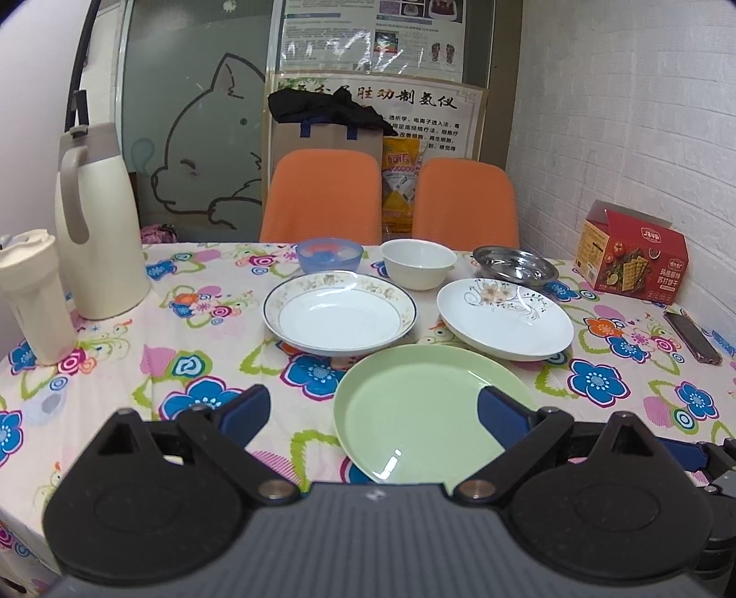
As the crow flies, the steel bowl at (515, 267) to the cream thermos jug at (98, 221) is 63.5 cm.
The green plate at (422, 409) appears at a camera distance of 29.9 cm.
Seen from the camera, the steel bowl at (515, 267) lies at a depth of 55.8 cm.
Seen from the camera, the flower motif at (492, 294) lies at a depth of 48.2 cm.
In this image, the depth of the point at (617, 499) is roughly 4.7 cm.
